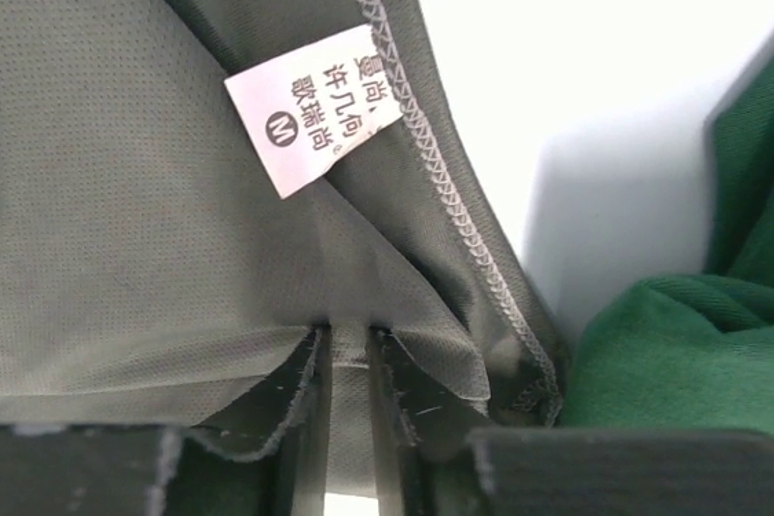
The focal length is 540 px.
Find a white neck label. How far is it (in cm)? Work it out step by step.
Pixel: (314, 108)
Endpoints: (250, 140), (387, 76)
Size in the image = √((387 − 250)² + (140 − 76)²) = 151 px
Real size ≈ 3.0 cm
Distance from the camera = focal length × real size / size in the image = 540 × 3.0 / 151 = 10.7 cm
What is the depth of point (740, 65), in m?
0.106
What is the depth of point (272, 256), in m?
0.131
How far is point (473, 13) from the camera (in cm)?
10.2
